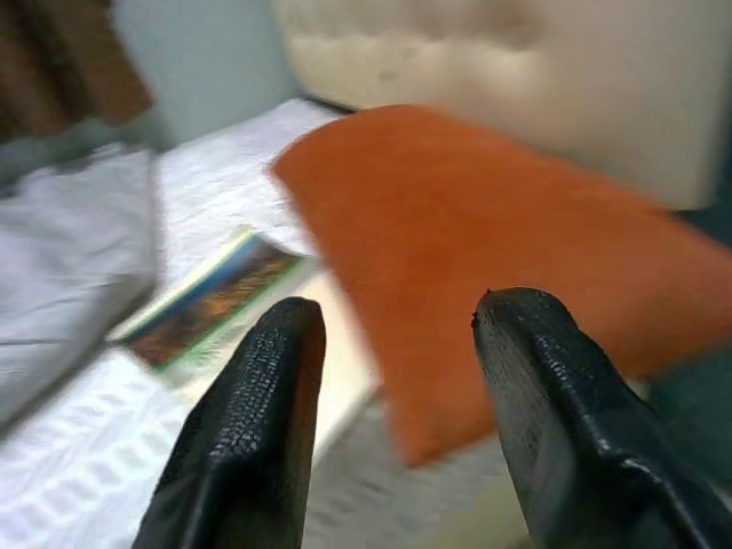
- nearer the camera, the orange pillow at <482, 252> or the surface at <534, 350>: The surface at <534, 350>
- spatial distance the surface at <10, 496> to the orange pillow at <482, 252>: 15.5 inches
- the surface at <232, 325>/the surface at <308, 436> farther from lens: The surface at <232, 325>
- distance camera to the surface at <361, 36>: 28.7 inches
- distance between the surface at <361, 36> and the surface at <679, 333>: 25.4 inches
